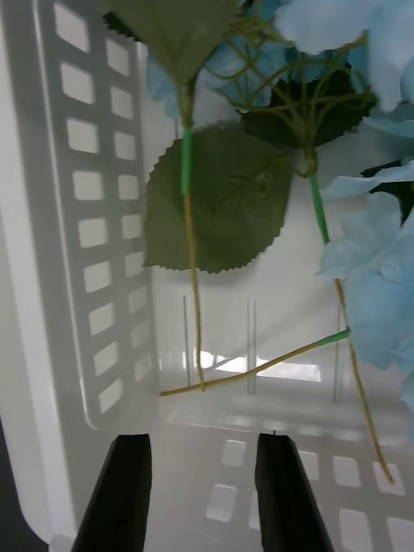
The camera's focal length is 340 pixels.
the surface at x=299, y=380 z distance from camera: 0.239 m.
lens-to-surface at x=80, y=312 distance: 0.182 m.
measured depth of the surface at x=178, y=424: 0.266 m.
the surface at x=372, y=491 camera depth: 0.208 m.
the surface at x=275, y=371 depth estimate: 0.243 m.
